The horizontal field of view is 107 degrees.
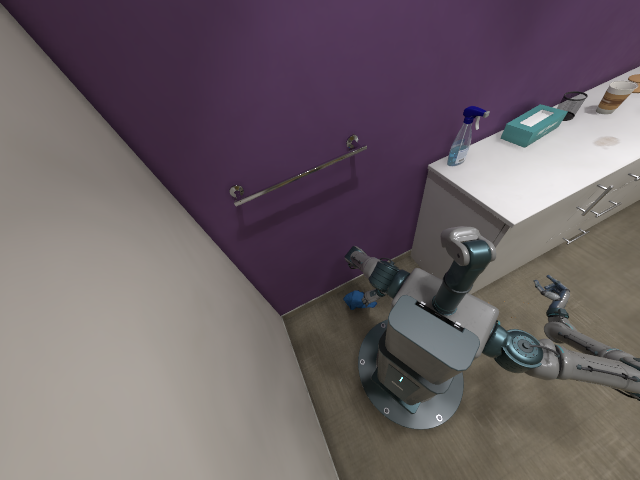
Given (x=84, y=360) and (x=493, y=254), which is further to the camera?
(x=493, y=254)

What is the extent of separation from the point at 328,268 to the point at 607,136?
1.399 metres

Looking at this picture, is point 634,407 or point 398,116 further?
point 634,407

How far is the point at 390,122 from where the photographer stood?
88.2 centimetres

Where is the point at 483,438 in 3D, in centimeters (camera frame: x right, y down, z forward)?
(76.3, 92.6, 110.0)

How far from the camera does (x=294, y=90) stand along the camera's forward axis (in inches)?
26.48

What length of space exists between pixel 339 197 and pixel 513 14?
2.749ft

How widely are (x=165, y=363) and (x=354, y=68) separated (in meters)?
0.852

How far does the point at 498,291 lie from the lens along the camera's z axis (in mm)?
1481

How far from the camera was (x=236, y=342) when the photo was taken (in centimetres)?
68.4

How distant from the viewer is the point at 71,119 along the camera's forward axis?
17.07 inches

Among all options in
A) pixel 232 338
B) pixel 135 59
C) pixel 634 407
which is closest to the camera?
pixel 135 59

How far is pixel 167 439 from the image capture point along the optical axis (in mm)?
318

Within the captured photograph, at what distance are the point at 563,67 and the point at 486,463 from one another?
1.811 m

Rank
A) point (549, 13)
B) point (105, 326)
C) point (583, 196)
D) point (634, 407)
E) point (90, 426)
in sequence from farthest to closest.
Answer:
point (634, 407) → point (583, 196) → point (549, 13) → point (105, 326) → point (90, 426)

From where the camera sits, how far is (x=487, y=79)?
932 mm

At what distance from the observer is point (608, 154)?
3.148 feet

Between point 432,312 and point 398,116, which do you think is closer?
point 432,312

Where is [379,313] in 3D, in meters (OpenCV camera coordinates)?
(0.387, 0.478, 1.533)

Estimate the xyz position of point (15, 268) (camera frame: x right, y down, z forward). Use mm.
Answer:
(-310, 29, 240)

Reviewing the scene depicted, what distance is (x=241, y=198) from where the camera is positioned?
766mm

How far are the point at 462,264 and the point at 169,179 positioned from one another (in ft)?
2.631

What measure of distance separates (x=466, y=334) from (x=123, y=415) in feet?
1.888
